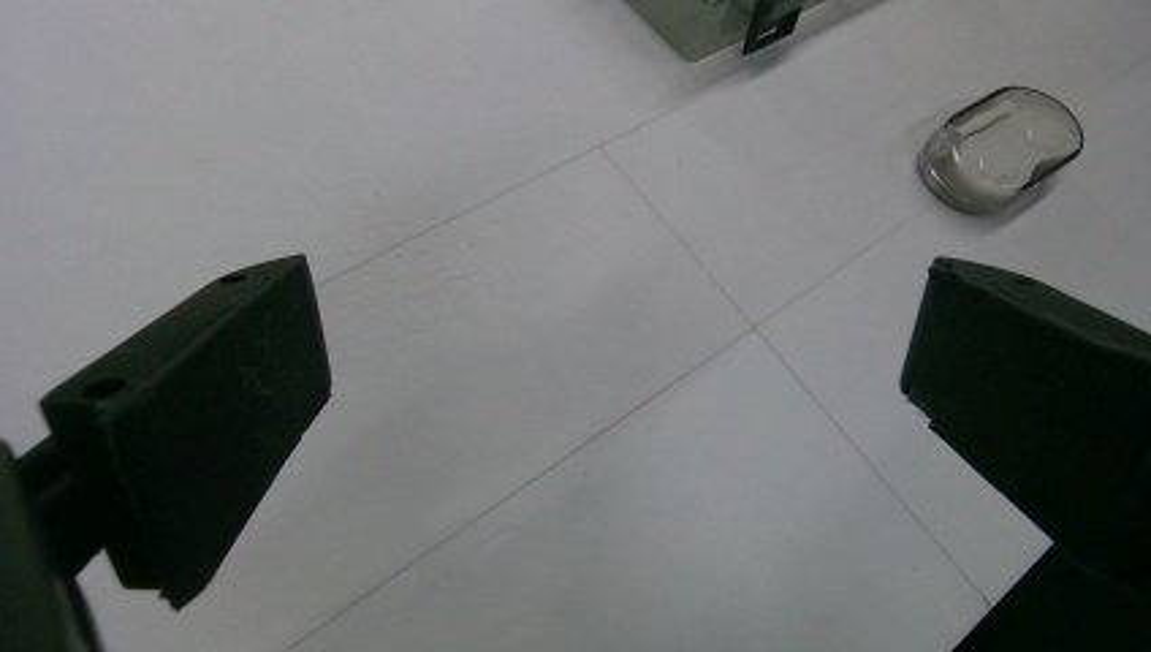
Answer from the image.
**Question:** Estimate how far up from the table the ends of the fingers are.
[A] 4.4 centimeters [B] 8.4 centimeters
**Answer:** B

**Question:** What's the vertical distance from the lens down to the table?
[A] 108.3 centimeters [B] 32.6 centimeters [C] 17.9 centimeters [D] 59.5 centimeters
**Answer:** C

